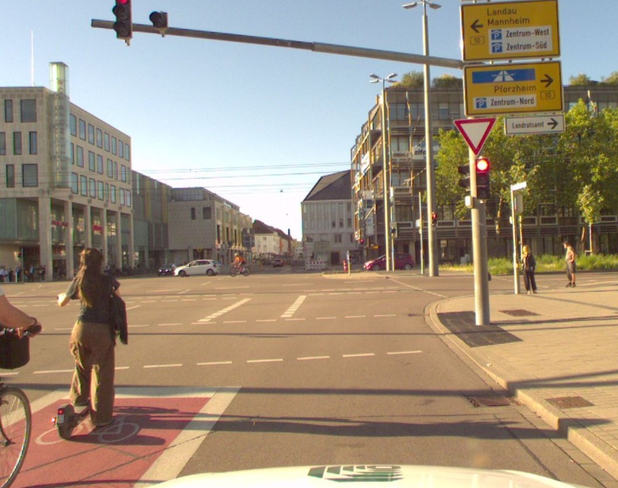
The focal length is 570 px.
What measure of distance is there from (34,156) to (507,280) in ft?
184

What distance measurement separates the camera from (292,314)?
14.1 meters

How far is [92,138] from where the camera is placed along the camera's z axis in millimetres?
76673

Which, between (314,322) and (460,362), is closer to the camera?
(460,362)

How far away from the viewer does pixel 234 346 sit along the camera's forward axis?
9.36 metres

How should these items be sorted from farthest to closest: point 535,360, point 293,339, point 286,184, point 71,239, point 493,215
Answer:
point 71,239 > point 493,215 > point 286,184 > point 293,339 > point 535,360

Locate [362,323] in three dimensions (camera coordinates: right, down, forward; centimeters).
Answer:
(116, 166, 1188)

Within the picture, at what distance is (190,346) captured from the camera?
946cm

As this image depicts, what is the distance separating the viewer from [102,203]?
78731 millimetres

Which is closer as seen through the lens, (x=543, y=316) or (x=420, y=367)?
(x=420, y=367)

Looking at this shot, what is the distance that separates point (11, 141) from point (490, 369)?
67.7 metres

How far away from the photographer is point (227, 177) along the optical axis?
1473 inches

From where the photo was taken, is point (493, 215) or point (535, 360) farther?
point (493, 215)

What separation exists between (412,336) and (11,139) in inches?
2563

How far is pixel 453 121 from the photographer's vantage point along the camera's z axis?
11190 mm

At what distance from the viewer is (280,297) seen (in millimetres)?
19916

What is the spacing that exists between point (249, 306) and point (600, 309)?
30.4 feet

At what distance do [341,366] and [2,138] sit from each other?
66.8 meters

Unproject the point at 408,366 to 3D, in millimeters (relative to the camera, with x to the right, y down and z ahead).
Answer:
(1331, 1594, 7329)

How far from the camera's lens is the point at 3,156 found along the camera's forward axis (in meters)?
63.8

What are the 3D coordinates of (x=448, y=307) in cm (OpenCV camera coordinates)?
(368, 163, 1449)

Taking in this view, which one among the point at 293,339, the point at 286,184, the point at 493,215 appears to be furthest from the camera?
the point at 493,215

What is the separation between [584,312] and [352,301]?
7217mm
